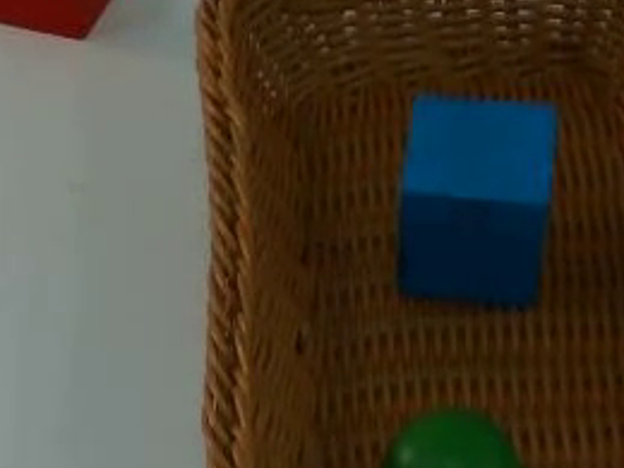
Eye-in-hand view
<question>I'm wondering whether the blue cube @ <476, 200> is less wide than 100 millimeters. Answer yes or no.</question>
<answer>Yes.</answer>
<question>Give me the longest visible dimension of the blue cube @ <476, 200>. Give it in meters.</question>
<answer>0.070</answer>
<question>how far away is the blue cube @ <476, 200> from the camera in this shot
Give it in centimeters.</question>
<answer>48.5</answer>
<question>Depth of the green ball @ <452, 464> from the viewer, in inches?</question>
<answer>17.1</answer>
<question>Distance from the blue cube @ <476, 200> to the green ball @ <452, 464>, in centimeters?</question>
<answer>10.2</answer>
